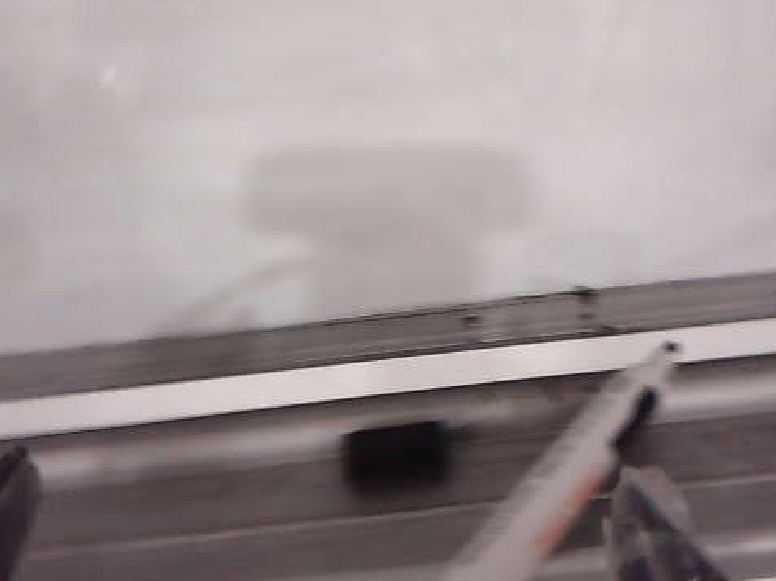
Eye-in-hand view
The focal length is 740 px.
With a tolerance of 4 centimetres, is the gripper pointed at the marker at pixel 532,519? True or false?
false
Can you tell how far the marker at pixel 532,519 is from the camera, in centimeters? Just the number.
19
